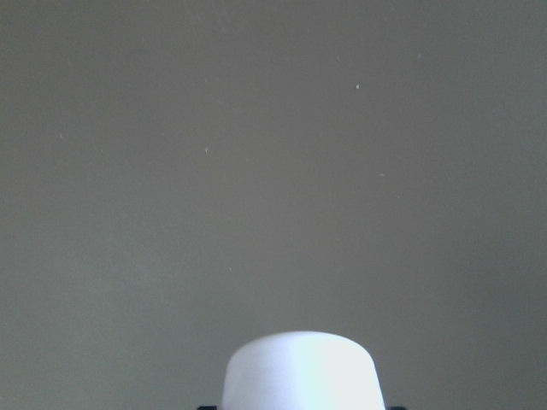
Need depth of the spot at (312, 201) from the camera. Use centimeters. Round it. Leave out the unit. 27
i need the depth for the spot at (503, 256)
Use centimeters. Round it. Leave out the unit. 29
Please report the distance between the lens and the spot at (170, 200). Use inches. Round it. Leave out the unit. 11
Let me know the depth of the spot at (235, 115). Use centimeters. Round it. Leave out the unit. 24
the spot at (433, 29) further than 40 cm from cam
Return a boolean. false
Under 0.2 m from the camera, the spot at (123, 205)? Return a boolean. false
